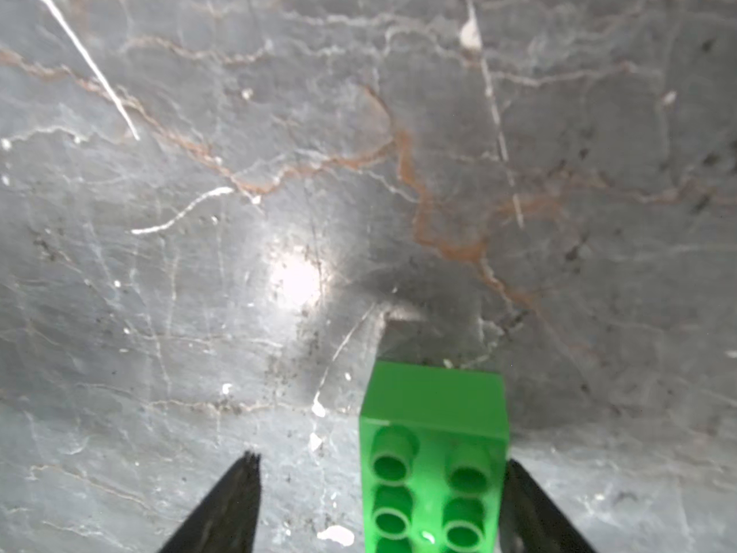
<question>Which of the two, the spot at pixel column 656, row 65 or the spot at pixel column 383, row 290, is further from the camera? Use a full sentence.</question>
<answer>Out of the spot at pixel column 656, row 65 and the spot at pixel column 383, row 290, the one further from the camera is the spot at pixel column 383, row 290.</answer>
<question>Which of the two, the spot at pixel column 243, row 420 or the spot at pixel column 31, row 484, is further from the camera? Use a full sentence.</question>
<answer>Out of the spot at pixel column 243, row 420 and the spot at pixel column 31, row 484, the one further from the camera is the spot at pixel column 31, row 484.</answer>
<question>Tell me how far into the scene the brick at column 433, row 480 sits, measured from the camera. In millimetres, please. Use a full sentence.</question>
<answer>The distance between the lens and the brick at column 433, row 480 is 86 millimetres.</answer>
